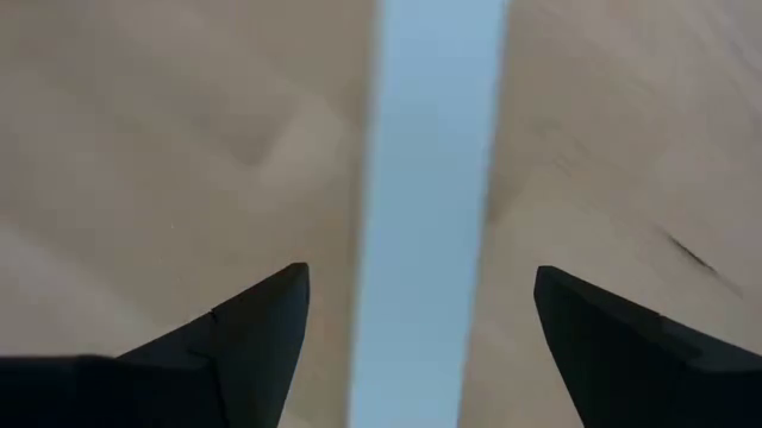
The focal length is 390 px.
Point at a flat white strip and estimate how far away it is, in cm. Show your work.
Location: (429, 178)
Edge pixels: (364, 208), (481, 218)
Apparent size = sqrt((481 - 364)**2 + (218 - 208)**2) = 117 px
Actual size ~ 5.3 cm
Depth = focal length * actual size / apparent size = 390 * 5.3 / 117 = 17.7 cm
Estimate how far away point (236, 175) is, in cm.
17.6
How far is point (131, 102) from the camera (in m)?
0.17
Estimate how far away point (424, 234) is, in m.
0.18
